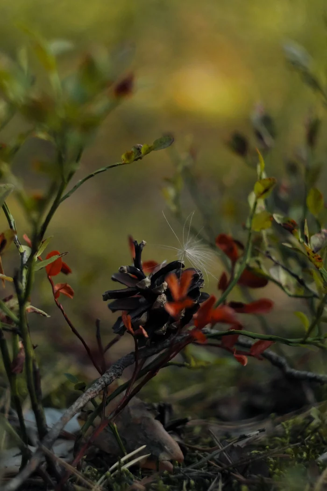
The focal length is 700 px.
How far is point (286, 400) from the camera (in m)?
0.413
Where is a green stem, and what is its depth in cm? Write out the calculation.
Pixel: (91, 176)
Edge pixels: (59, 201), (131, 162)
Span in the image = sqrt((131 - 59)^2 + (201 - 162)^2) = 82 px
Real span: about 3.2 cm
Depth = focal length * real span / span in the image = 700 * 3.2 / 82 = 27.3 cm
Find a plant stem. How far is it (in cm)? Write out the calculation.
Pixel: (244, 258)
Edge pixels: (217, 306), (256, 198)
Span in the image = sqrt((256 - 217)^2 + (306 - 198)^2) = 115 px
Real span: about 5.3 cm
Depth = focal length * real span / span in the image = 700 * 5.3 / 115 = 32.3 cm
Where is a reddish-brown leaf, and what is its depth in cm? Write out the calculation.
Pixel: (253, 306)
Edge pixels: (229, 306), (273, 306)
Span in the image = 273 - 229 = 44 px
Real span: about 1.8 cm
Depth = focal length * real span / span in the image = 700 * 1.8 / 44 = 28.6 cm
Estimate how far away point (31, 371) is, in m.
0.263
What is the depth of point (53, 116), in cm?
22.8
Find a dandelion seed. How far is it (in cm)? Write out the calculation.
Pixel: (193, 249)
Edge pixels: (162, 212), (217, 280)
Span in the image = sqrt((217 - 162)^2 + (280 - 212)^2) = 87 px
Real span: about 4.4 cm
Depth = focal length * real span / span in the image = 700 * 4.4 / 87 = 35.4 cm
